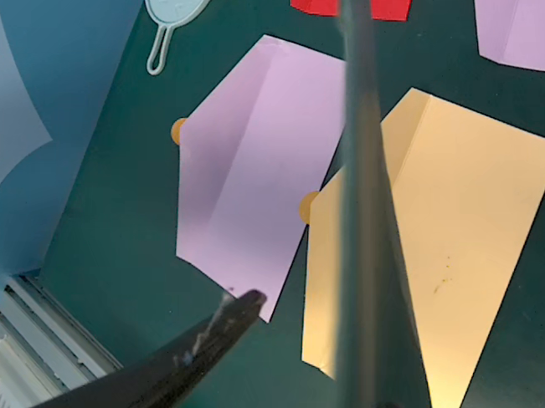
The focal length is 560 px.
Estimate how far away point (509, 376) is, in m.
0.372
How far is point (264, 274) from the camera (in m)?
0.497
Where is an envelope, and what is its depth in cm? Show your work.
Pixel: (260, 135)
Edges: (206, 273), (294, 44)
Size in the image = √((294 - 206)² + (273 - 44)²) = 245 px
True size ≈ 22.1 cm
Distance from the camera = focal length · true size / size in the image = 560 · 22.1 / 245 = 50.5 cm
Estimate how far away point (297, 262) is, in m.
0.483
